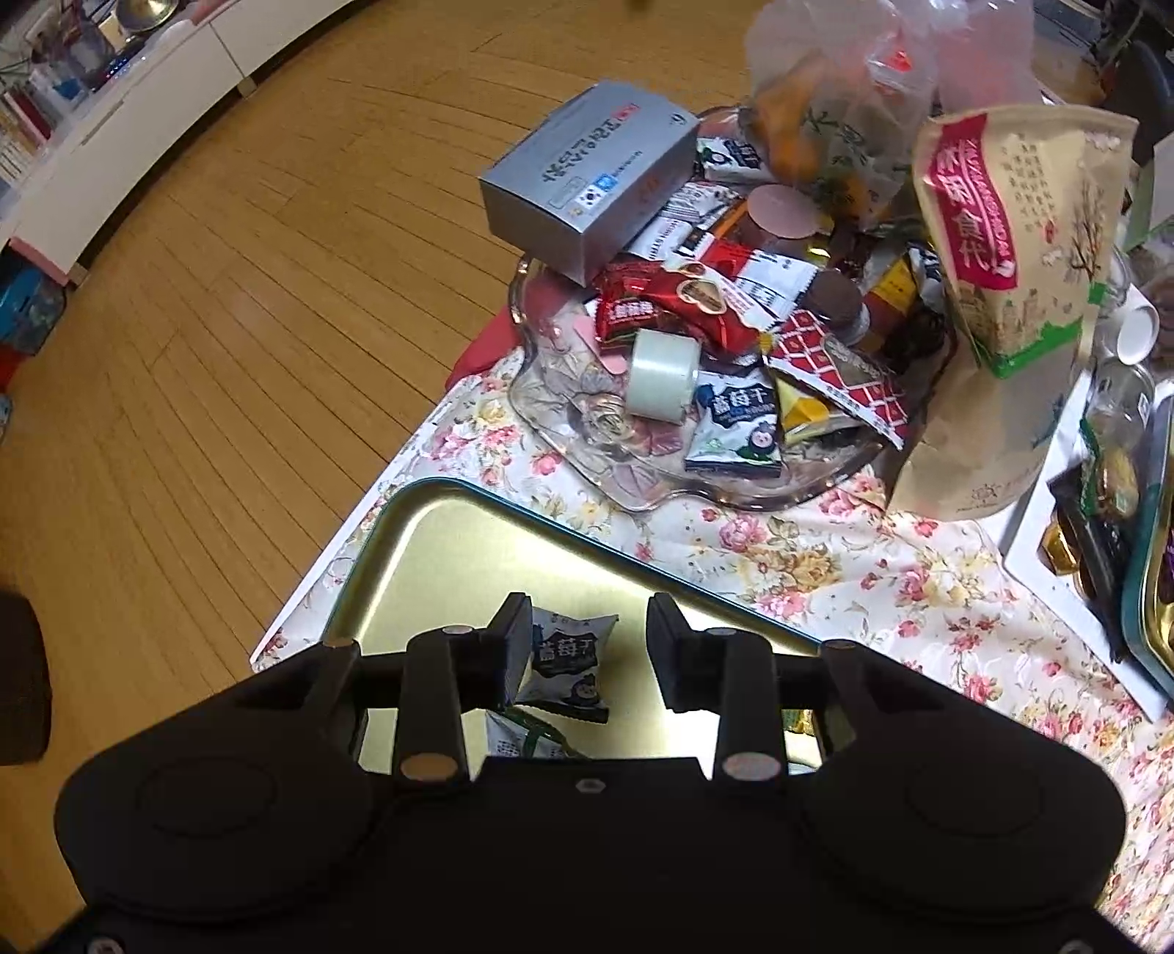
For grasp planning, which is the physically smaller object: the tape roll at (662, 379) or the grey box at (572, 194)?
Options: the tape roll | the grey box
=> the tape roll
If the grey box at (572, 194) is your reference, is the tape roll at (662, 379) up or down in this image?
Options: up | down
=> down
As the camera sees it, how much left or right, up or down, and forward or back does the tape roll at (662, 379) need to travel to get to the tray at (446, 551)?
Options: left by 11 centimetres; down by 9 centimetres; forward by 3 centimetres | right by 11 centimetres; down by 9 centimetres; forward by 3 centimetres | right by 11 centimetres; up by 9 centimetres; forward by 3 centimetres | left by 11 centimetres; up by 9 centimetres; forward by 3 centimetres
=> left by 11 centimetres; down by 9 centimetres; forward by 3 centimetres
